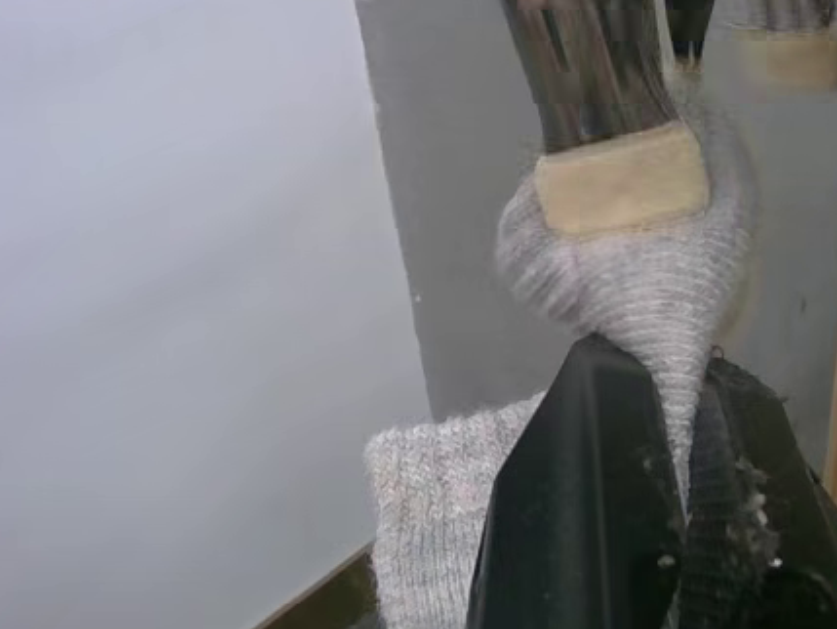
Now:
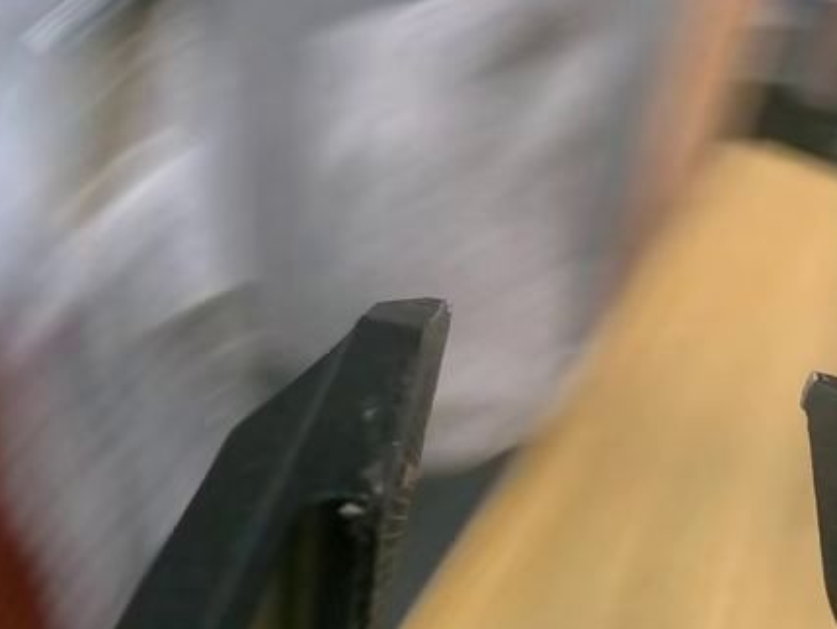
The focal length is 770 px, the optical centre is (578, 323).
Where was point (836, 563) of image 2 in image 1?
on the gripper
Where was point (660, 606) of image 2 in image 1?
out of view
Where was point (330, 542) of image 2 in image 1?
on the gripper
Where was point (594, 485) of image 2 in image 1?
out of view
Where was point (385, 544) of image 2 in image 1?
on the gripper
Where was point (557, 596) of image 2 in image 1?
out of view
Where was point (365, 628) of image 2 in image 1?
on the gripper
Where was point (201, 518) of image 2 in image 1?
on the gripper
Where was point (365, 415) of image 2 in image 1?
on the gripper
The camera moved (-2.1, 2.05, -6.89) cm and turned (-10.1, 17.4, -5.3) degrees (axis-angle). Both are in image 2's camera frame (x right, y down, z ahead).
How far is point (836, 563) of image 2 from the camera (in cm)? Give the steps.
In image 1: it moves with the camera, so can't triangulate
Estimated depth ≈ 9.0 cm
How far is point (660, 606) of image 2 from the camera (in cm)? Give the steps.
In image 1: out of view, so can't triangulate
Estimated depth ≈ 29.9 cm
